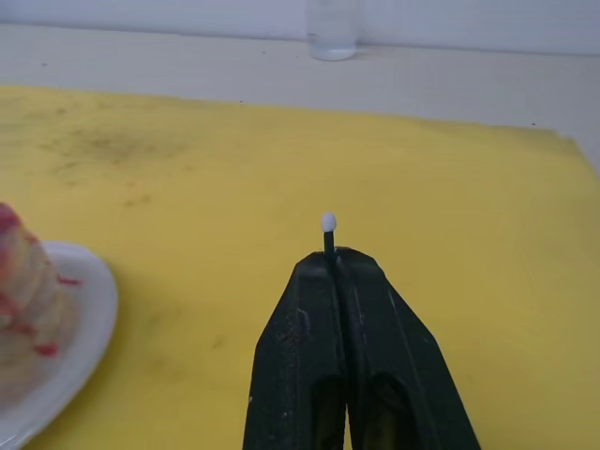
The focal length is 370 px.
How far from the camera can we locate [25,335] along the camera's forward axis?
141mm

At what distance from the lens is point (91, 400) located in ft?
0.521

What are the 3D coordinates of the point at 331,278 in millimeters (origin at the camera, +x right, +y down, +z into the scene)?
(6, 12, 79)

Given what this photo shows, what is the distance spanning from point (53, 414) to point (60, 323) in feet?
0.115

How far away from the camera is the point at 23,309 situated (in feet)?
0.457

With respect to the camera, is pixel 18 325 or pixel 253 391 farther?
pixel 18 325

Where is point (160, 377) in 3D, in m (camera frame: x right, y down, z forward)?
(-0.064, 0.069, 0.165)

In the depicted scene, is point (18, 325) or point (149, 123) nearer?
point (18, 325)

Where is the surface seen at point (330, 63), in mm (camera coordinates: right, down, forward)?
(38, -224, 507)

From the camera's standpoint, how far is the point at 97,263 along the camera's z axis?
0.638 ft

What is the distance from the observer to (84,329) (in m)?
0.162

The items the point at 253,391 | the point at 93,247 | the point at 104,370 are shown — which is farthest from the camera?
the point at 93,247

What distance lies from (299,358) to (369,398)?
13 mm

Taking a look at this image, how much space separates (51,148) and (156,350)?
245 mm

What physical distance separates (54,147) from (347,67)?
0.361 metres

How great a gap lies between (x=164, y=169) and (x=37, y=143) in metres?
0.136

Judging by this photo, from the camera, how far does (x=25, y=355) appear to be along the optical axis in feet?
0.469

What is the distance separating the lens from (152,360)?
17.1 centimetres

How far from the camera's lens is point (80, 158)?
30.6 centimetres

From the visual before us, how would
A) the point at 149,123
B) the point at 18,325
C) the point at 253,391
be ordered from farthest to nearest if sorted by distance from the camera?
the point at 149,123 > the point at 18,325 > the point at 253,391

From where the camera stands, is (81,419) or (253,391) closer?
(253,391)

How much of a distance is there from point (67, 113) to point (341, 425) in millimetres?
419

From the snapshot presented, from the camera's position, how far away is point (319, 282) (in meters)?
0.077
